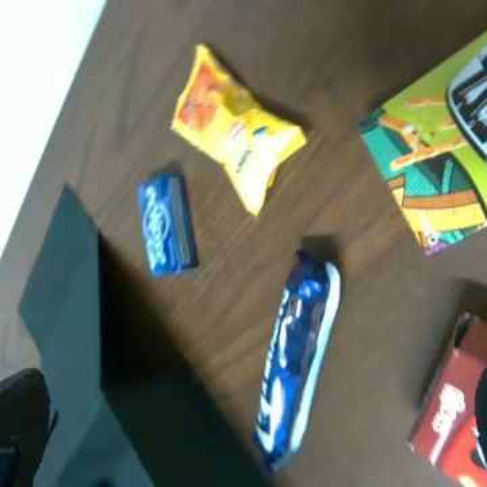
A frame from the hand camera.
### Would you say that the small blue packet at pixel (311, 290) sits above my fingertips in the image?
yes

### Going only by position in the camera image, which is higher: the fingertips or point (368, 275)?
point (368, 275)

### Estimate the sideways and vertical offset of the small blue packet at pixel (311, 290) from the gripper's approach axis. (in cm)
3.2 centimetres right, 6.2 centimetres down

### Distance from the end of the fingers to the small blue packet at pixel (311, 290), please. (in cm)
~16.7 centimetres

